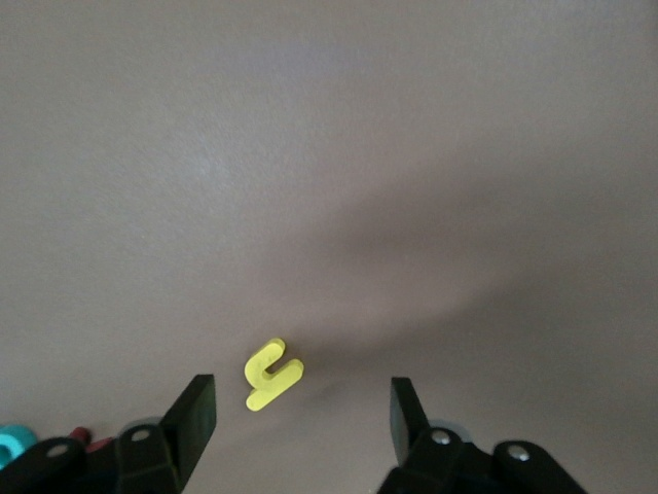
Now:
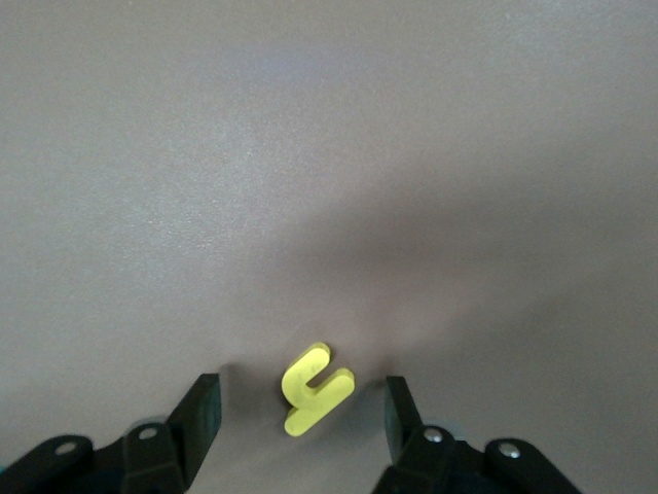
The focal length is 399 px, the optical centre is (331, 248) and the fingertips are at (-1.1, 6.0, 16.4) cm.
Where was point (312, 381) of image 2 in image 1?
[269, 368]
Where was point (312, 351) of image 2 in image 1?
[269, 345]
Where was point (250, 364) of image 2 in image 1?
[221, 353]
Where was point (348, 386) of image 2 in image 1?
[297, 373]
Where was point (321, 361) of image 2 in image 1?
[276, 353]
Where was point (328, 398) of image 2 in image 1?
[281, 382]
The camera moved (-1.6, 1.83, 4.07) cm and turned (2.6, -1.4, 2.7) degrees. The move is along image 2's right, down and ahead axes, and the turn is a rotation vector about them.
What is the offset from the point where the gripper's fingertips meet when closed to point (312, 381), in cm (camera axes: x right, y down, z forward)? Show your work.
Same point in image 1: (269, 368)
Lens distortion: small
Without the rotation = (269, 368) rotated by (-2.6, 1.4, -2.7) degrees = (284, 390)
Shift in x = 284 - 312 = -28 px
Pixels from centre = 284 - 331 = -47 px
Depth = (focal length · move right - pixels from centre · move ahead) / shift = (399 · (-1.6) - (-47) · 4.07) / (-28) = (-638.4 - (-191.29)) / (-28) = -447.11 / (-28) = 16.0 cm
Right of the camera = (x - centre x) · depth / focal length = (312 - 331) · 16.0 / 399 = -0.8 cm
Down from the camera = (y - centre y) · depth / focal length = (381 - 248) · 16.0 / 399 = 5.3 cm
Offset = (right, down, depth) - fingertips = (-0.8, 5.3, 16.0) - (-1.1, 6.0, 16.4) = (0.3, -0.7, -0.4) cm
Is that point where the fingertips would close? yes
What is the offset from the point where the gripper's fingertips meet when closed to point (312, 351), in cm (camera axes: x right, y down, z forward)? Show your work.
Same point in image 1: (269, 345)
Lens distortion: small
Without the rotation = (269, 345) rotated by (-2.6, 1.4, -2.7) degrees = (283, 367)
Shift in x = 283 - 312 = -29 px
Pixels from centre = 283 - 331 = -48 px
Depth = (focal length · move right - pixels from centre · move ahead) / shift = (399 · (-1.6) - (-48) · 4.07) / (-29) = (-638.4 - (-195.36)) / (-29) = -443.04 / (-29) = 15.3 cm
Right of the camera = (x - centre x) · depth / focal length = (312 - 331) · 15.3 / 399 = -0.7 cm
Down from the camera = (y - centre y) · depth / focal length = (351 - 248) · 15.3 / 399 = 3.9 cm
Offset = (right, down, depth) - fingertips = (-0.7, 3.9, 15.3) - (-1.1, 6.0, 16.4) = (0.4, -2.1, -1.1) cm
Is that point where the fingertips would close? no
